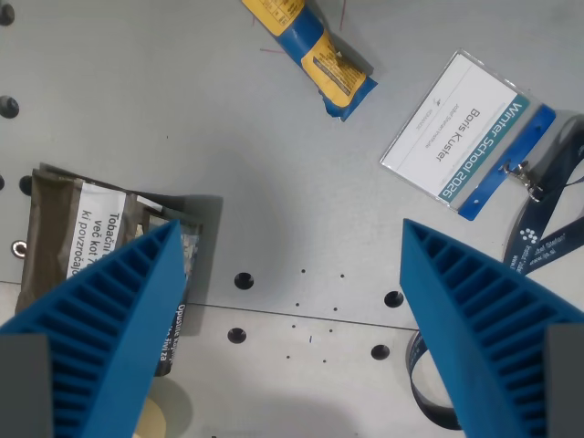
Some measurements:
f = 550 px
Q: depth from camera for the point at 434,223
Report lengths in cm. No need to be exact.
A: About 48 cm
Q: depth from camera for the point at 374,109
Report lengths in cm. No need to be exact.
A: About 44 cm
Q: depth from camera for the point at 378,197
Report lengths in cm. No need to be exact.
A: About 47 cm
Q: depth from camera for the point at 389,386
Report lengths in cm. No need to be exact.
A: About 56 cm
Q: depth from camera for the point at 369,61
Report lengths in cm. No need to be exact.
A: About 43 cm
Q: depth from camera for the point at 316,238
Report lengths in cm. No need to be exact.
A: About 49 cm
